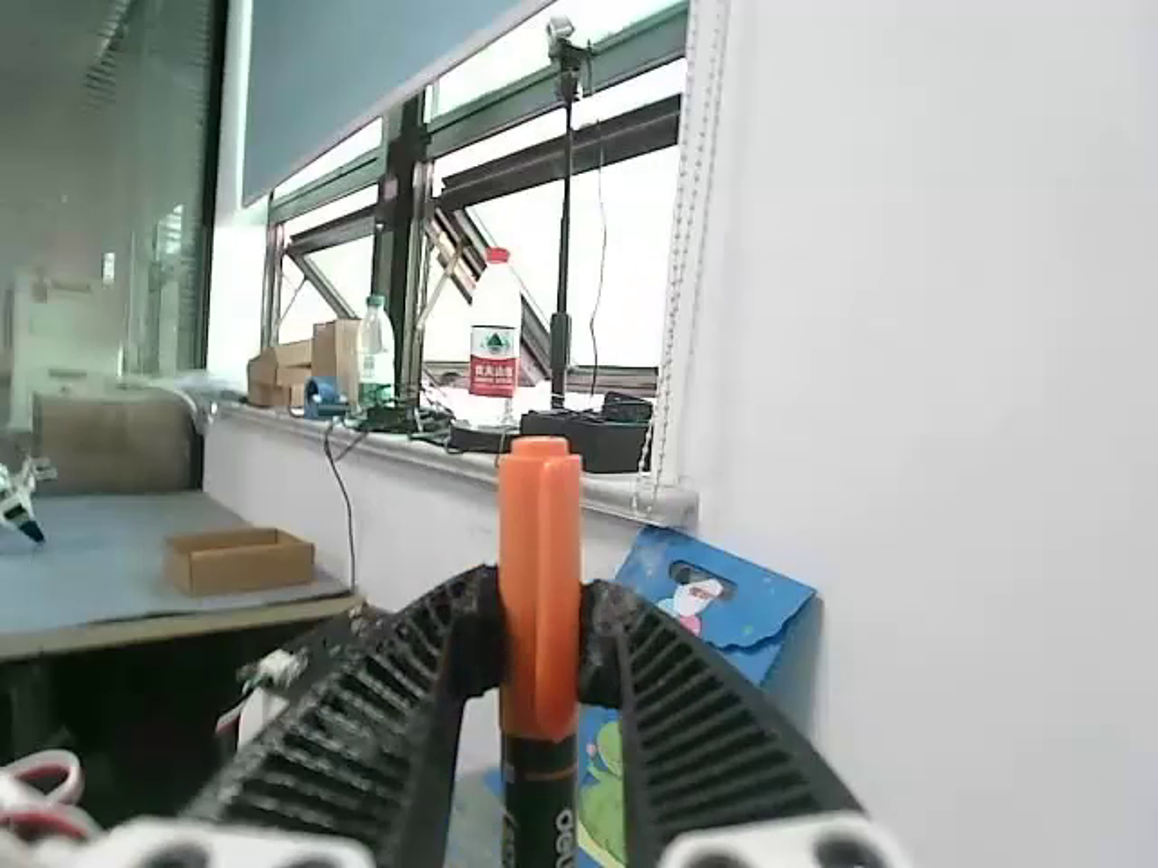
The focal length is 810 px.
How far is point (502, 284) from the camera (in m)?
1.119
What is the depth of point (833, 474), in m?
0.609
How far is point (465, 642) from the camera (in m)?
0.116
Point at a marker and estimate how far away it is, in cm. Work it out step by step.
Pixel: (540, 474)
Opposite edges: (507, 652), (576, 652)
Span in the image = 576 - 507 = 69 px
True span ~ 1.1 cm
Distance = focal length * true span / span in the image = 810 * 1.1 / 69 = 12.9 cm
